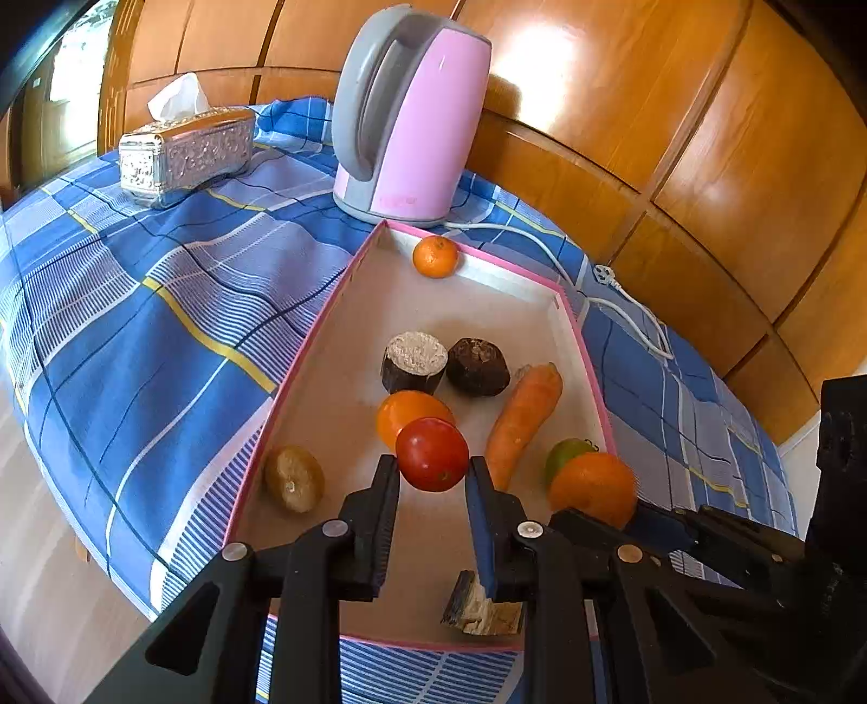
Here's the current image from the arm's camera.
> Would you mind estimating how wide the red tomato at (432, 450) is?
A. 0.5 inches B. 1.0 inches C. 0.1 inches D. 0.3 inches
B.
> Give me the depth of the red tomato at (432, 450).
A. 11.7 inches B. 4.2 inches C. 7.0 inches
B.
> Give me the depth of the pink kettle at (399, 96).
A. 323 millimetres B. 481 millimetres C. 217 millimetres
C.
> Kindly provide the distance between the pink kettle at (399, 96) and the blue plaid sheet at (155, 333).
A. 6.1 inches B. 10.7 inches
B.
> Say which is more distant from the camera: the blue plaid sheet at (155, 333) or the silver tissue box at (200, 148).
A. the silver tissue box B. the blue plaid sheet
A.
